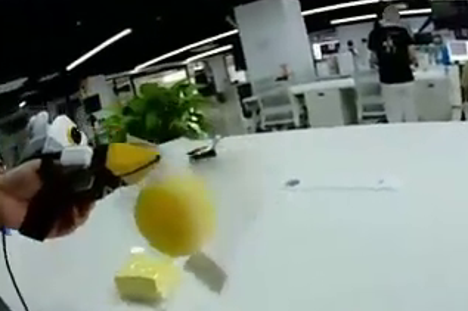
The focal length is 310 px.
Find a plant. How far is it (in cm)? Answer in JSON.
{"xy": [161, 114], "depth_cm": 88.9}
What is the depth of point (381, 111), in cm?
298.8
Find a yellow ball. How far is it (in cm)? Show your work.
Location: (174, 212)
Edge pixels: (167, 177), (183, 255)
Span in the image = sqrt((183 - 167)^2 + (255 - 177)^2) = 80 px
Actual span ≈ 7.0 cm
Distance from the camera = focal length * actual span / span in the image = 310 * 7.0 / 80 = 27.1 cm
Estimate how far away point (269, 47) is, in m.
5.22
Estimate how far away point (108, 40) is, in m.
4.66
